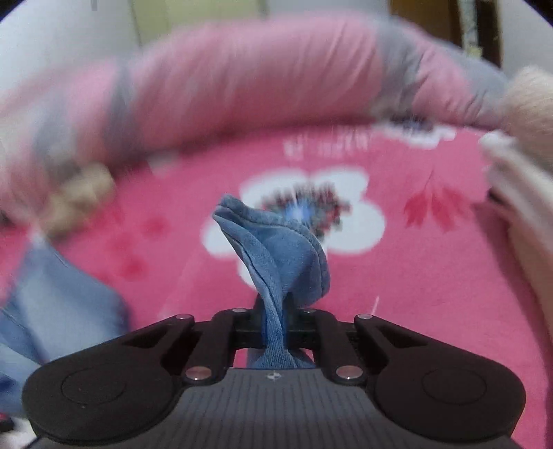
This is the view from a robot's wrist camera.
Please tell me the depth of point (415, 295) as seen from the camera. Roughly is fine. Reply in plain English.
It's 9 inches away.

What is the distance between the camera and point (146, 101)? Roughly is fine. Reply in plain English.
About 18 inches from the camera.

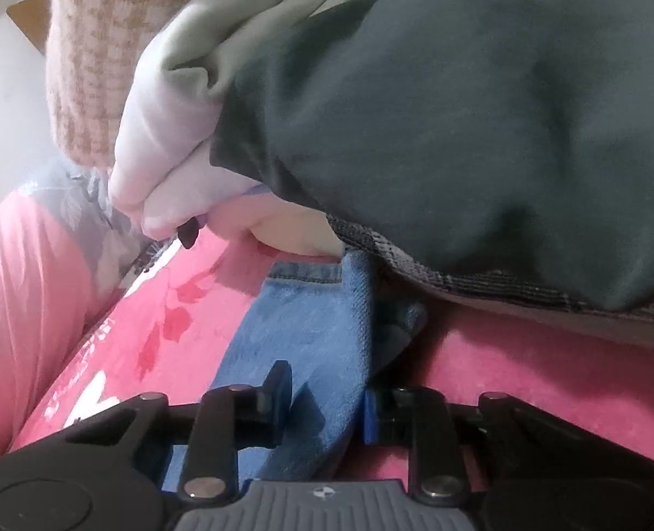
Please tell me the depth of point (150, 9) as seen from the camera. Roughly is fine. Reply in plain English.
It's 4 inches away.

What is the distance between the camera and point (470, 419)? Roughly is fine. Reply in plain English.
About 3 inches from the camera.

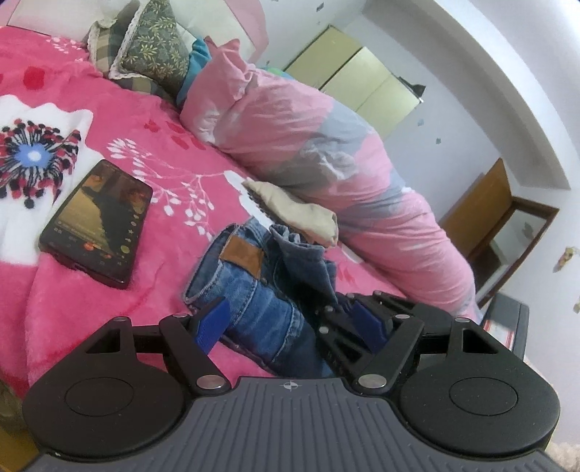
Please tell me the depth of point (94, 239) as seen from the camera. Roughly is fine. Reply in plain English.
It's 6 inches away.

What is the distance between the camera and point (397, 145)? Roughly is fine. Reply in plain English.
About 95 inches from the camera.

